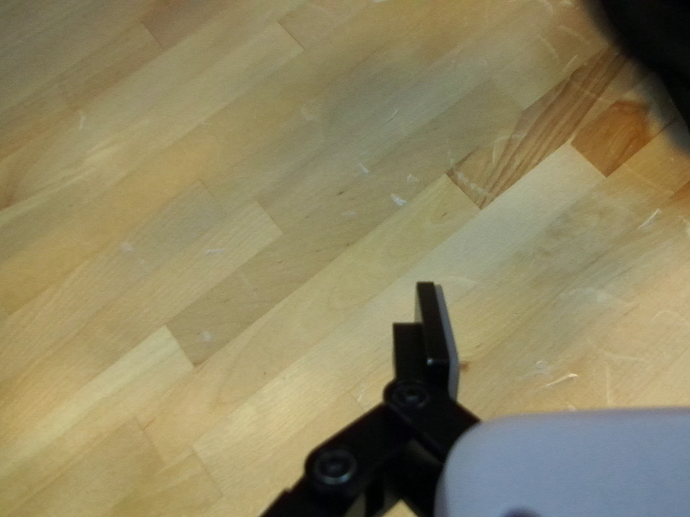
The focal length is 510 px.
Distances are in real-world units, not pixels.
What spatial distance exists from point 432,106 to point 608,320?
0.145 meters

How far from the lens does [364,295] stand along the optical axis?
0.817 ft

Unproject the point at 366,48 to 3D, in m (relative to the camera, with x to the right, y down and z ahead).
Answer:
(0.013, -0.122, 0.294)

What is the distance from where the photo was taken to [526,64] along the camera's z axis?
0.913ft

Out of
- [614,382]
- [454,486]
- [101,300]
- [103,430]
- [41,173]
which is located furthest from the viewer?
[41,173]

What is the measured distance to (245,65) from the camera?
0.982 ft

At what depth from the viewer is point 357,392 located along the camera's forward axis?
0.771 feet

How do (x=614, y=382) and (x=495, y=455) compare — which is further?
(x=614, y=382)

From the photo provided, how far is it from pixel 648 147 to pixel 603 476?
241 millimetres

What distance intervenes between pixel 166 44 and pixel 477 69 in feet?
0.606

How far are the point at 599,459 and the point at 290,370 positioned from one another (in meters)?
0.185

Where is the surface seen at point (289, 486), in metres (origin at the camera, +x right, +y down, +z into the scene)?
(-0.025, 0.103, 0.226)

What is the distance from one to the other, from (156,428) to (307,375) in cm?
7.5

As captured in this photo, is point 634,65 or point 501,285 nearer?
point 501,285

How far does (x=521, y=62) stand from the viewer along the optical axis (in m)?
0.279

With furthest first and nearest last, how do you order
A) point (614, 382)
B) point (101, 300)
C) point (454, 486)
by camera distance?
point (101, 300), point (614, 382), point (454, 486)

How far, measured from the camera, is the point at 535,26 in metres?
0.285

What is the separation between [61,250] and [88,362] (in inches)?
2.53

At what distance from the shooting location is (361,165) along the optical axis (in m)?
0.271

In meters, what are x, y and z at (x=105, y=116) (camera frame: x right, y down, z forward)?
(-0.137, -0.082, 0.299)

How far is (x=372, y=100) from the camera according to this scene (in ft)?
0.927

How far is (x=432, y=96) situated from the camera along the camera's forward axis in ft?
0.915

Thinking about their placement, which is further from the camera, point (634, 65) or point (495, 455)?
point (634, 65)
